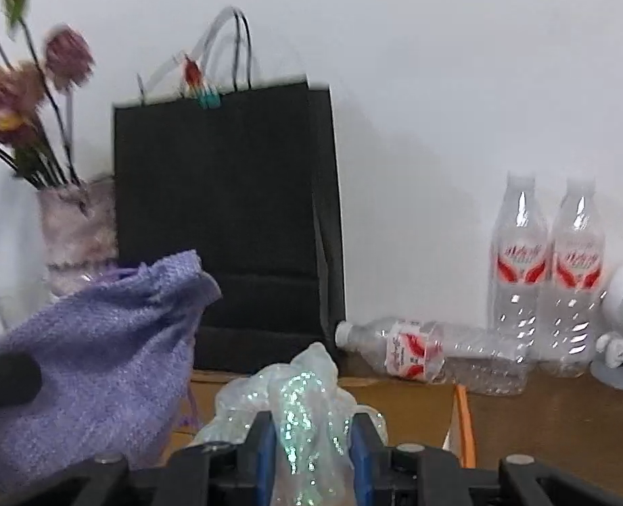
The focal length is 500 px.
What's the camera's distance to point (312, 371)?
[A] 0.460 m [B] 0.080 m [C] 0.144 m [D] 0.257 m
[C] 0.144 m
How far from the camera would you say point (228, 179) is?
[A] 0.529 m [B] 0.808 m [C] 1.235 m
[A] 0.529 m
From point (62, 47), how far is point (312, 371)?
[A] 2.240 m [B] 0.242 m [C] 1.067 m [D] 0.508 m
[D] 0.508 m
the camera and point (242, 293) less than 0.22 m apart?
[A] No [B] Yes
[A] No
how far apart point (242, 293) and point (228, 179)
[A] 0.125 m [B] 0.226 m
[A] 0.125 m
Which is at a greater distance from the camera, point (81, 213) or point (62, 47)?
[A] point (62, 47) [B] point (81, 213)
[B] point (81, 213)
